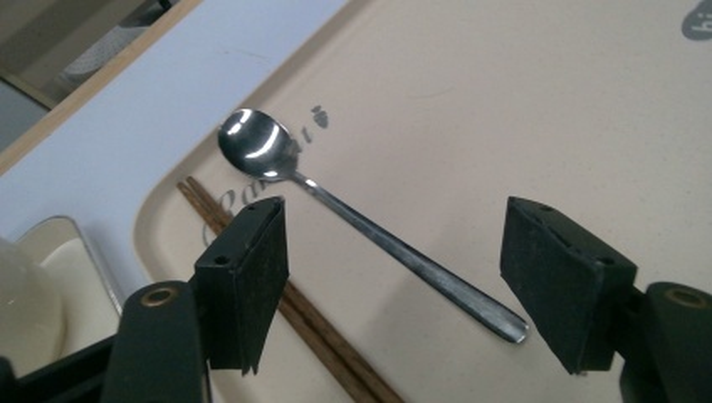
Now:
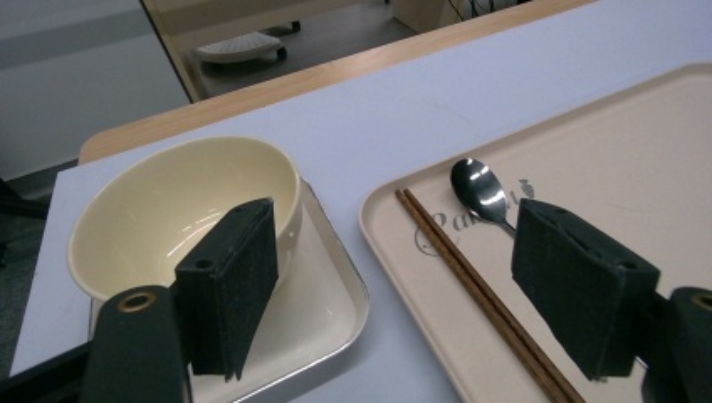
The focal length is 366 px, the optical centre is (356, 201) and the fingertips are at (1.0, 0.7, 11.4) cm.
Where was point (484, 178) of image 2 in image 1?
[246, 127]
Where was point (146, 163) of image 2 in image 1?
out of view
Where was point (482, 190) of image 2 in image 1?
[249, 142]
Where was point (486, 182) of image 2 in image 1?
[249, 130]
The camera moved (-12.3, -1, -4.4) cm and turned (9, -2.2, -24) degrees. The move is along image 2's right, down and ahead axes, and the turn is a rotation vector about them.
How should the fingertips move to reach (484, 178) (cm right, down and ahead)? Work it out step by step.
In image 1: (246, 127)
Lens distortion: small
Corrected for the turn = (246, 127) rotated by (-9, 2.2, 24) degrees = (290, 150)
Shift in x = 290 - 484 = -194 px
Pixels from centre = 290 - 356 = -66 px
Depth = (focal length × move right - pixels from centre × move ahead) / shift = (366 × (-12.3) - (-66) × (-4.4)) / (-194) = (-4501.8 - 290.4) / (-194) = -4792.2 / (-194) = 24.7 cm
Right of the camera = (x - centre x) × depth / focal length = (484 - 356) × 24.7 / 366 = 8.6 cm
Down from the camera = (y - centre y) × depth / focal length = (178 - 201) × 24.7 / 366 = -1.6 cm
Offset = (right, down, depth) - fingertips = (8.6, -1.6, 24.7) - (1.0, 0.7, 11.4) = (7.6, -2.3, 13.3) cm
Between the fingers? no
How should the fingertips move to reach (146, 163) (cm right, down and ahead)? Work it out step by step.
In image 1: out of view, so can't triangulate
Depth by eye ≈ 22.5 cm
Right of the camera = (x - centre x) × depth / focal length = (146 - 356) × 22.5 / 366 = -12.9 cm
Down from the camera = (y - centre y) × depth / focal length = (163 - 201) × 22.5 / 366 = -2.3 cm
Offset = (right, down, depth) - fingertips = (-12.9, -2.3, 22.5) - (1.0, 0.7, 11.4) = (-13.9, -3.0, 11.1) cm
Between the fingers? no
